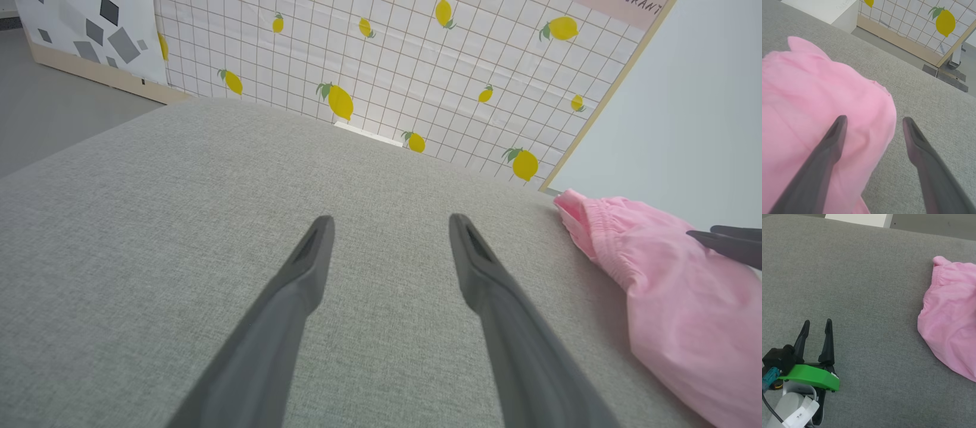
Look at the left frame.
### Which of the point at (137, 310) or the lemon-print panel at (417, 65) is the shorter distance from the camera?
In the depth comparison of the point at (137, 310) and the lemon-print panel at (417, 65), the closer one is the point at (137, 310).

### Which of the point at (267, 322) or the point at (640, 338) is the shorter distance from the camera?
In the depth comparison of the point at (267, 322) and the point at (640, 338), the closer one is the point at (267, 322).

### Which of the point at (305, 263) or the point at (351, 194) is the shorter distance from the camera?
In the depth comparison of the point at (305, 263) and the point at (351, 194), the closer one is the point at (305, 263).

